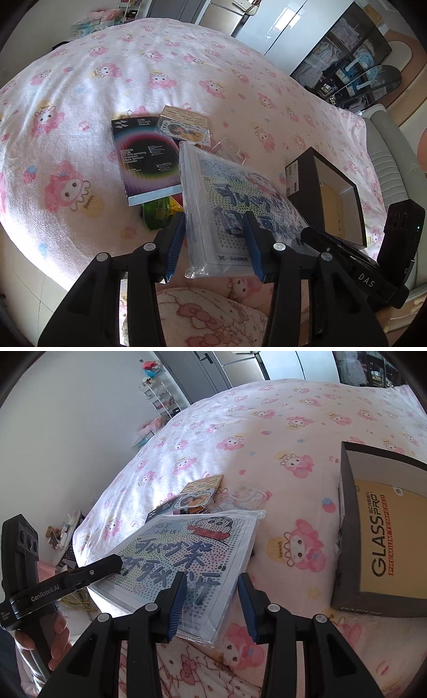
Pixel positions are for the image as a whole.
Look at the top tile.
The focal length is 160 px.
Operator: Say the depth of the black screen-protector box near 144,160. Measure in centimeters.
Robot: Depth: 22.3 centimeters.
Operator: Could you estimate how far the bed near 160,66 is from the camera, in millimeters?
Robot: It's 406 millimeters away.
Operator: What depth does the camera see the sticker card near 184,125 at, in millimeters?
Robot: It's 327 millimeters away.
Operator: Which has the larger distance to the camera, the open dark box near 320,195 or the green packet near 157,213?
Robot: The farther one is the open dark box.
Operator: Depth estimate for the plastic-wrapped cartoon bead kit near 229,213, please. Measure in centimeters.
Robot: Close to 12.9 centimeters.
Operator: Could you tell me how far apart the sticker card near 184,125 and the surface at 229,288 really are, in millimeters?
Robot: ~323 millimeters
